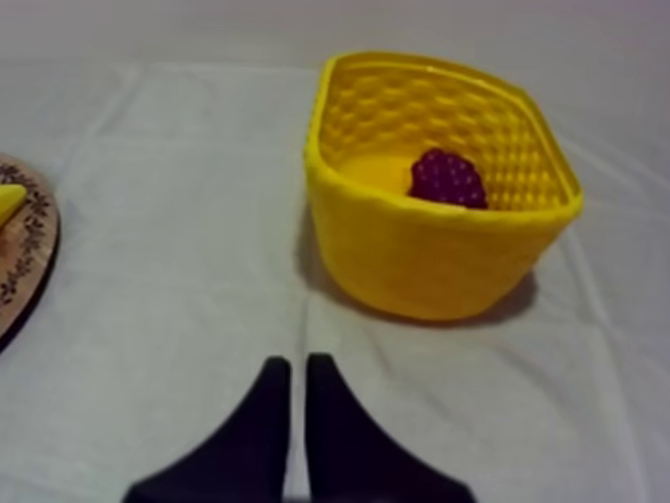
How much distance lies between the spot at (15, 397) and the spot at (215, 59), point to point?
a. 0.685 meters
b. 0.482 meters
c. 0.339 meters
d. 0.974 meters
b
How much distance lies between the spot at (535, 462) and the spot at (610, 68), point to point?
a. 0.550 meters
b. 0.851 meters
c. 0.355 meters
a
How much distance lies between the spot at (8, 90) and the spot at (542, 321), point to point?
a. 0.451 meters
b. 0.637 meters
b
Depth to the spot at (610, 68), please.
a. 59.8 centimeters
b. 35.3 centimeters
a
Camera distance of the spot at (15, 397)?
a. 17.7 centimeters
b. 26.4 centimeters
b
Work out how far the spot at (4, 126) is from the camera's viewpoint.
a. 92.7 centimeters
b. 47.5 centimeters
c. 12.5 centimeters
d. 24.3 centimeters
b
